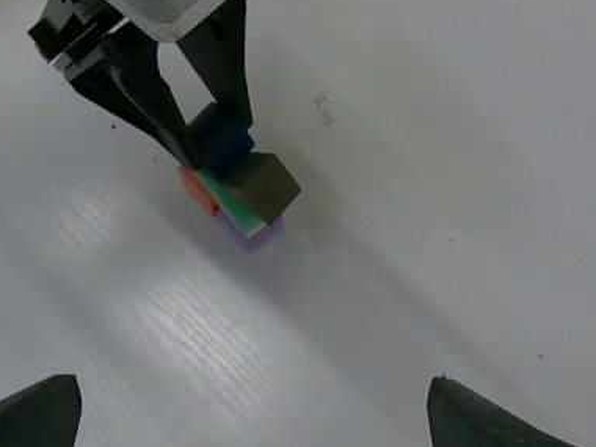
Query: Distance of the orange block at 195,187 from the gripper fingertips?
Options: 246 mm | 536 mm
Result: 246 mm
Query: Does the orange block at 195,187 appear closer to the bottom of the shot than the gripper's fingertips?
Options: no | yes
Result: no
